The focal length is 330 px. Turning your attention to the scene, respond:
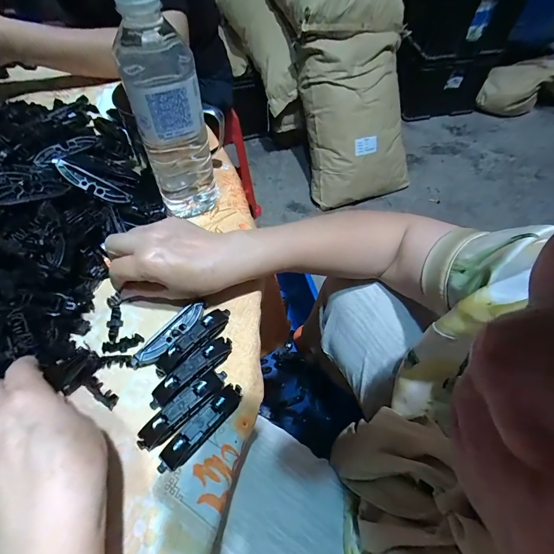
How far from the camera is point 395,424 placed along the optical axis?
0.293m

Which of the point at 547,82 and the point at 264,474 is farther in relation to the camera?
the point at 547,82

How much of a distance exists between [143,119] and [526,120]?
7.721 feet

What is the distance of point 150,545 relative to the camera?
9.07 inches

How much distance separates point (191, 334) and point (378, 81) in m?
1.396

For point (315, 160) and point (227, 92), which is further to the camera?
point (315, 160)

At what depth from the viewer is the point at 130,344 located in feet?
0.996

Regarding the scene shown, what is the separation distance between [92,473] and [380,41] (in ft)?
5.104

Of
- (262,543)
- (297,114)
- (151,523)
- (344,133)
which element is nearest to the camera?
(151,523)

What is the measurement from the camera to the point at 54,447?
0.185m

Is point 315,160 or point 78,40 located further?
point 315,160

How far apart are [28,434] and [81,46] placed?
1.679ft

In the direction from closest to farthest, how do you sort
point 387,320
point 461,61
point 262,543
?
point 262,543 < point 387,320 < point 461,61

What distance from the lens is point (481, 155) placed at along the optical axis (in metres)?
1.746

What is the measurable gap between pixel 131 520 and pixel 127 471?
32mm

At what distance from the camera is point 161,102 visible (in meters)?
0.274

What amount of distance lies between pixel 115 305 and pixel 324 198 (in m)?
1.248

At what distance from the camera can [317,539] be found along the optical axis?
0.306 meters

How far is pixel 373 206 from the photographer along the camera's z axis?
60.95 inches

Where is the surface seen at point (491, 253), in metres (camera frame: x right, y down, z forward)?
(0.179, -0.019, 0.277)

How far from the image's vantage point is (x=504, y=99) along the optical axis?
6.153 feet

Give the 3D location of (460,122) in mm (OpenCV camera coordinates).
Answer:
(1046, -882, 1890)

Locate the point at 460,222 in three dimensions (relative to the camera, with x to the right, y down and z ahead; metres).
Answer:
(0.916, -0.274, 1.656)
